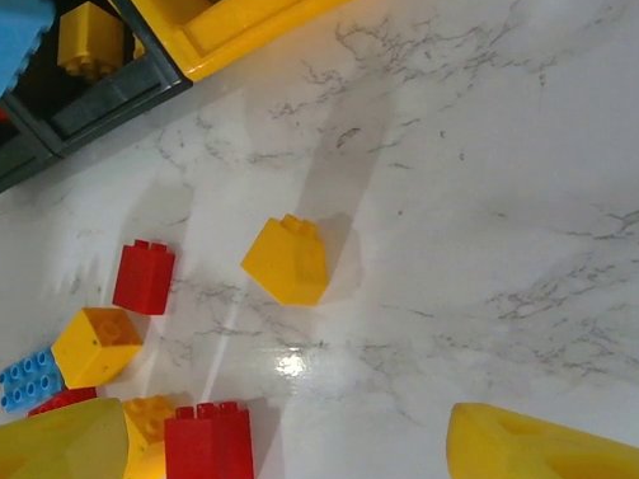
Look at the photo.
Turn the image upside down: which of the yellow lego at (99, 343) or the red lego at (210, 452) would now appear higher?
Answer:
The red lego.
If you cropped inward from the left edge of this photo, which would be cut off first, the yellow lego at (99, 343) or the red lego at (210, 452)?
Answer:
The yellow lego.
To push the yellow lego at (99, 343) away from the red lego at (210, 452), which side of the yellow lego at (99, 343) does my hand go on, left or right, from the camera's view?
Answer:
Right.
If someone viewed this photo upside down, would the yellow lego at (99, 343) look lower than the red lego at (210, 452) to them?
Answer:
Yes.
